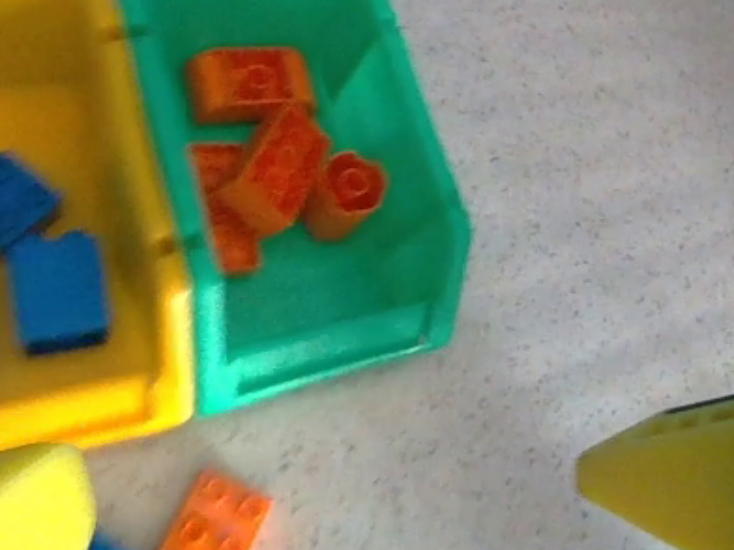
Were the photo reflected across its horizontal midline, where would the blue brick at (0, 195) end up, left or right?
left

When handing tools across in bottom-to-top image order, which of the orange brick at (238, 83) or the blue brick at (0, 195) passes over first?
the blue brick

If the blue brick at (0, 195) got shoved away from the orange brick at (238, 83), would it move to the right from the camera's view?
no

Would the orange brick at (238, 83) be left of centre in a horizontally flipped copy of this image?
no

